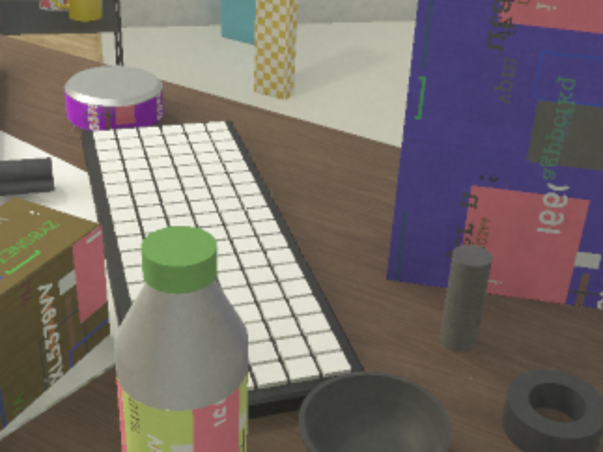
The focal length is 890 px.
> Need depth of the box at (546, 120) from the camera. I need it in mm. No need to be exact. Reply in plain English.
Roughly 535 mm.
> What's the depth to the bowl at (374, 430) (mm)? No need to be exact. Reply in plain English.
I'd estimate 485 mm.
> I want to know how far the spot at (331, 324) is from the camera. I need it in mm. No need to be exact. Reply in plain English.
Estimated at 548 mm.
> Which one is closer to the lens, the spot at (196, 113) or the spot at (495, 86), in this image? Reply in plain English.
The spot at (495, 86) sits closer.
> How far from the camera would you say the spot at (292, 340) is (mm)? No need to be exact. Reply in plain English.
Roughly 528 mm.
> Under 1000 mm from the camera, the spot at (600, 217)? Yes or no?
yes
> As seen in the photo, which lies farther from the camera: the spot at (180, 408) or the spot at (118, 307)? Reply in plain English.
The spot at (118, 307), it's more distant.
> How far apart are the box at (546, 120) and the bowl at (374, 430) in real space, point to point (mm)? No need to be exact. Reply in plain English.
Just about 213 mm.
